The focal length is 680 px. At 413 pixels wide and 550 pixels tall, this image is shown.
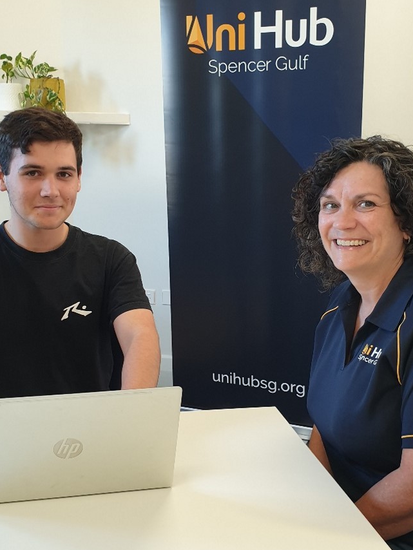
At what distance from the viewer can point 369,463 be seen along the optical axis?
1.47m

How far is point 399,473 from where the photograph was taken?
135 centimetres

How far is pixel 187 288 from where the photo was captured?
125 inches

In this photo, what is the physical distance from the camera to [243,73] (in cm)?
287

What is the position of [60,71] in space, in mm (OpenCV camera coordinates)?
(-783, -1093, 3647)

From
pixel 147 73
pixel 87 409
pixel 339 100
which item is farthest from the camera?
pixel 147 73

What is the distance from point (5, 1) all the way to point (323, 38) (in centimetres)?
175

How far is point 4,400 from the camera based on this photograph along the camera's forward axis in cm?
110

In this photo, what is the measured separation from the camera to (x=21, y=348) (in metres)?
1.93

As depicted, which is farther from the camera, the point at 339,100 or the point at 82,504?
the point at 339,100

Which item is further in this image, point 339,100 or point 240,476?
point 339,100

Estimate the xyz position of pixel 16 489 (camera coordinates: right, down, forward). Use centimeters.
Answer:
(-34, 38, 120)

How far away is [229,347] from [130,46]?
65.0 inches

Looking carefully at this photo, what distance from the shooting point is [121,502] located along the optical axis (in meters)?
1.23

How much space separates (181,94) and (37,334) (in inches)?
58.4

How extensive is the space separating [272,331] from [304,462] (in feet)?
5.38

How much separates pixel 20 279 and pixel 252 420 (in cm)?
79

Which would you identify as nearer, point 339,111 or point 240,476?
point 240,476

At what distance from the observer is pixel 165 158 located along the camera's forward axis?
132 inches

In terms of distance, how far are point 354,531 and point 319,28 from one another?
84.4 inches

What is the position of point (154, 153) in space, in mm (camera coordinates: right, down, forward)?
(-277, -645, 3611)

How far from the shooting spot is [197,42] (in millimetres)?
2925

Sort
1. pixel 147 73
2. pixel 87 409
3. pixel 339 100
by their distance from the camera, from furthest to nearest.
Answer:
pixel 147 73
pixel 339 100
pixel 87 409
